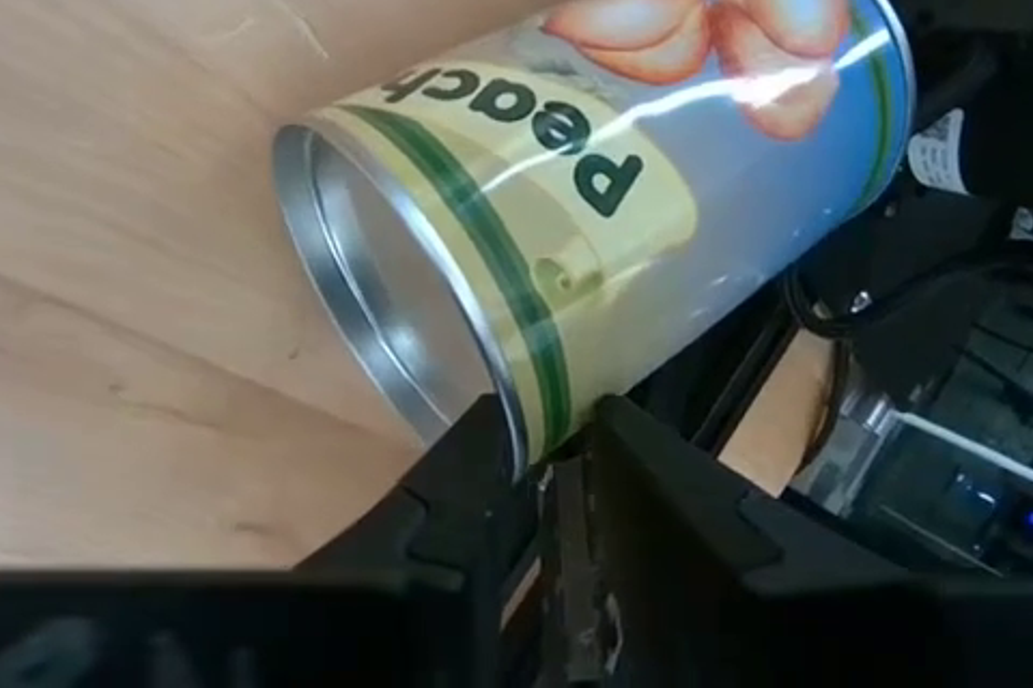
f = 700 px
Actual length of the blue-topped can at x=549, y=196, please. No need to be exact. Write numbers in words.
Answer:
one hundred eight millimetres
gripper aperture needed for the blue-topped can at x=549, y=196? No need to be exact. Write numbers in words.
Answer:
fifty-five millimetres
